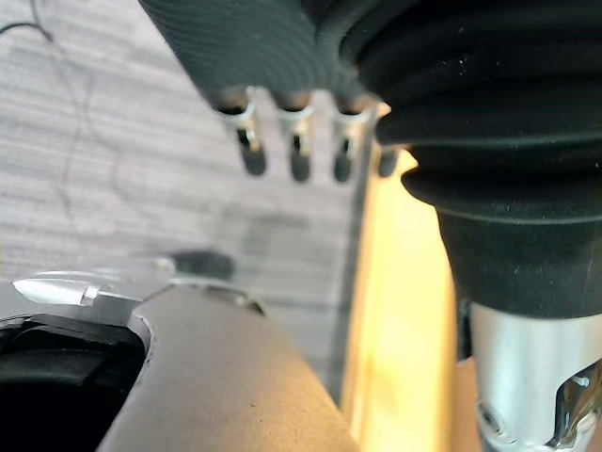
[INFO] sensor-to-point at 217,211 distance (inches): 22.3
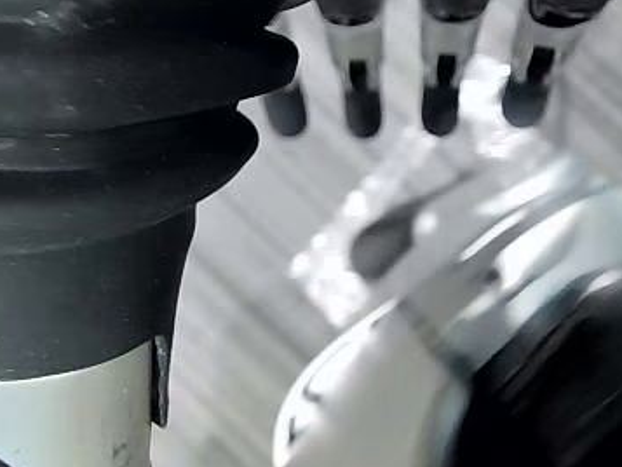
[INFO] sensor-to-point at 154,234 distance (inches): 2.7
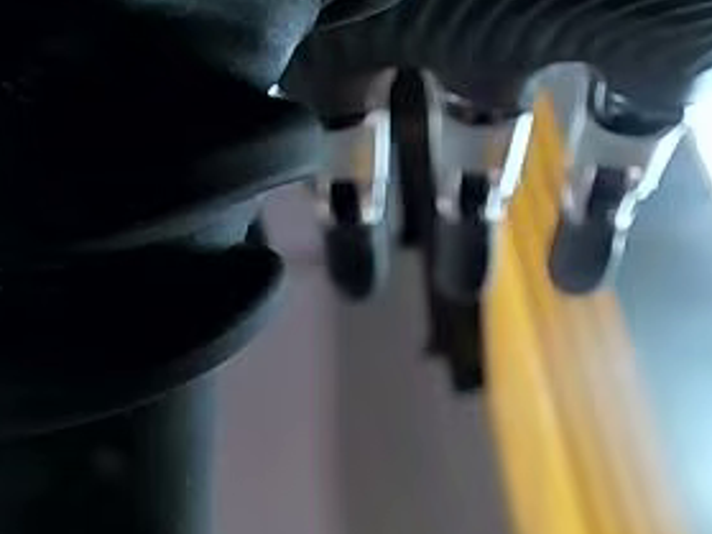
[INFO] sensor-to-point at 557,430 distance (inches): 15.7
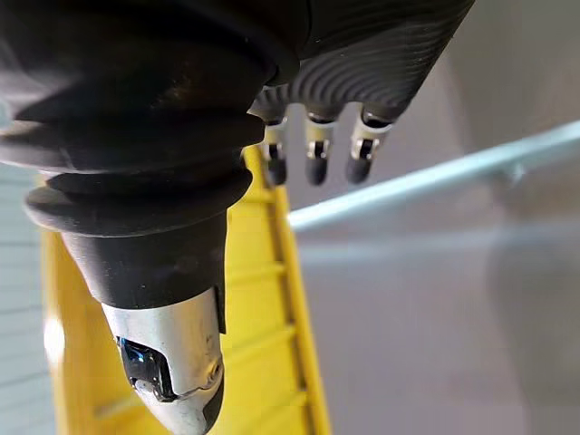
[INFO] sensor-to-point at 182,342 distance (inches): 2.7
